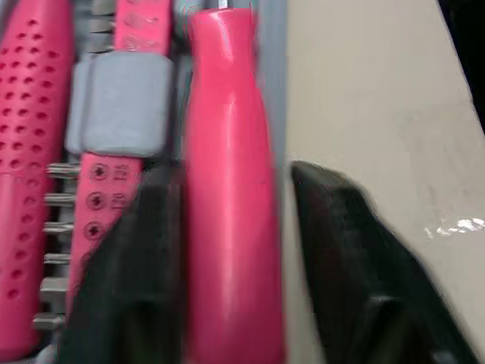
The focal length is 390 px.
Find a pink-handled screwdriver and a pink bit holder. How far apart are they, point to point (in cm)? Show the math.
Pink-handled screwdriver: at (232, 258), depth ~ 7.9 cm
Pink bit holder: at (133, 46), depth ~ 10.8 cm
Offset in the image plane ~ 5.8 cm
Depth offset = 10.8 - 7.9 = 2.9 cm
Distance = sqrt(offset in the image plane**2 + depth offset**2) = sqrt(5.8**2 + 2.9**2) = 6.5 cm
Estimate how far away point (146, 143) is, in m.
0.101
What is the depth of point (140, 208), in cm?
7.6
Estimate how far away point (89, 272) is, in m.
0.064
